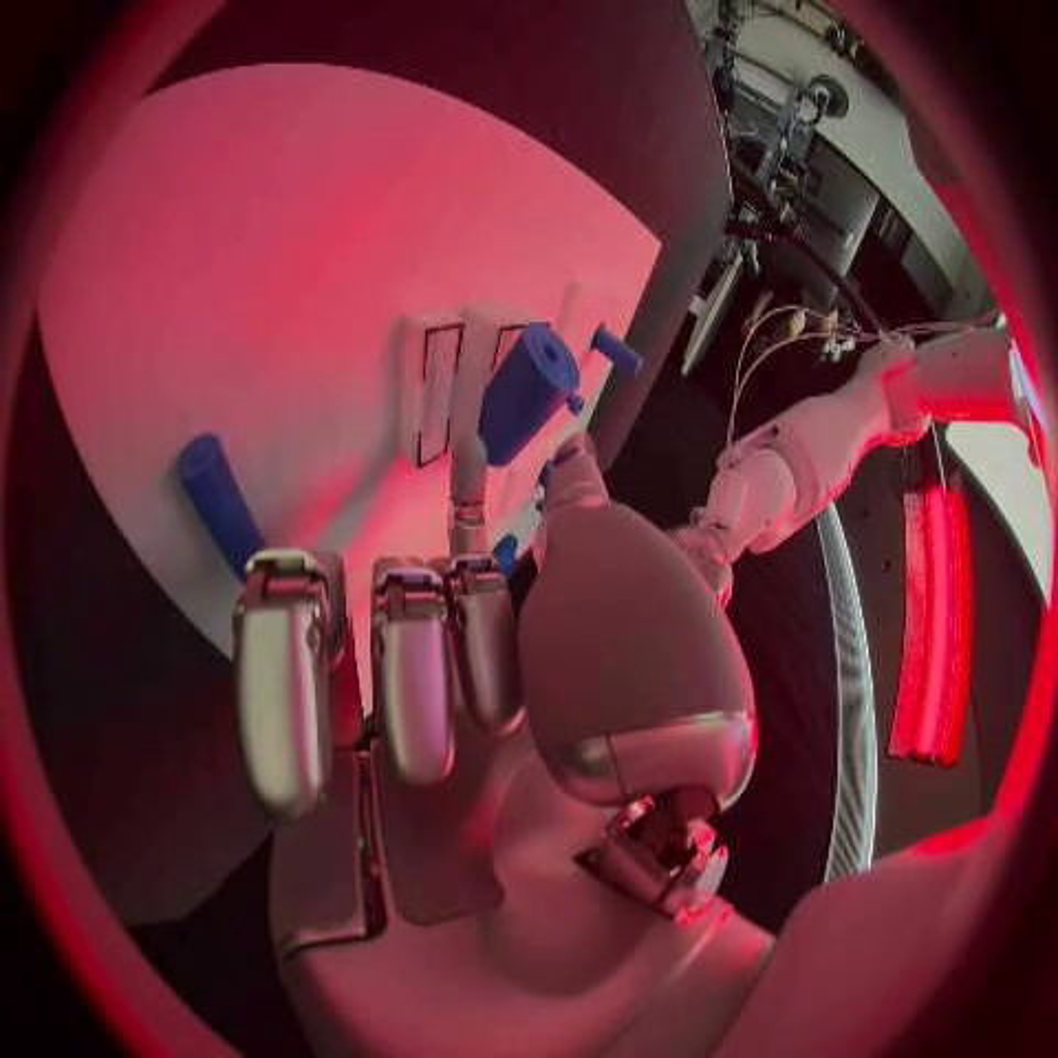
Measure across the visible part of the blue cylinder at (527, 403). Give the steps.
Actual span ≈ 2.9 cm
Edge pixels: (496, 373), (545, 421)
Span in pixels = √((545 − 496)² + (421 − 373)²) = 69 px
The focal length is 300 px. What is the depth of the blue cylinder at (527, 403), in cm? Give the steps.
Distance from the camera = focal length × actual span / span in pixels = 300 × 2.9 / 69 = 12.6 cm
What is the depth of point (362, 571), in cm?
15.9
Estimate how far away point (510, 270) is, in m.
0.122
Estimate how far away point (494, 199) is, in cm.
9.3
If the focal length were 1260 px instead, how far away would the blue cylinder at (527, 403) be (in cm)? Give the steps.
Distance from the camera = focal length × actual span / span in pixels = 1260 × 2.9 / 69 = 53.0 cm
